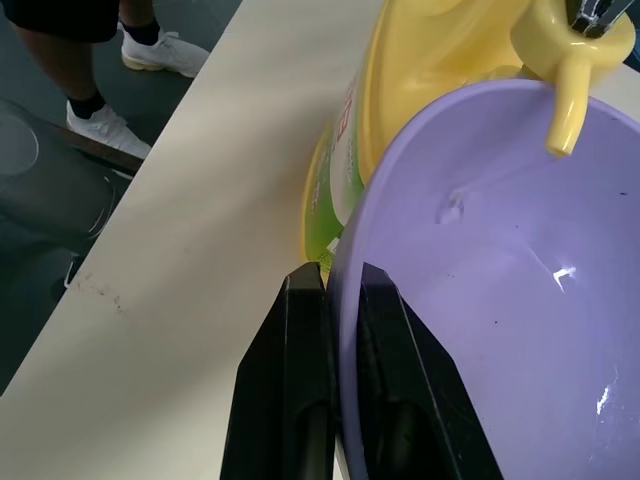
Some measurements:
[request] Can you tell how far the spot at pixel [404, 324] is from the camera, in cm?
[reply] roughly 6.7 cm
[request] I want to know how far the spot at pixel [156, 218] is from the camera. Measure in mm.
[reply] roughly 276 mm
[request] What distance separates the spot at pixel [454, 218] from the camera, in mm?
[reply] roughly 131 mm
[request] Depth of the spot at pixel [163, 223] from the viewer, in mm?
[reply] roughly 276 mm
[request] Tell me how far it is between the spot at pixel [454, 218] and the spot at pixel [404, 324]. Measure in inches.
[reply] roughly 2.9 in
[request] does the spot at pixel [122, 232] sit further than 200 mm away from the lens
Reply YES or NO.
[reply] YES
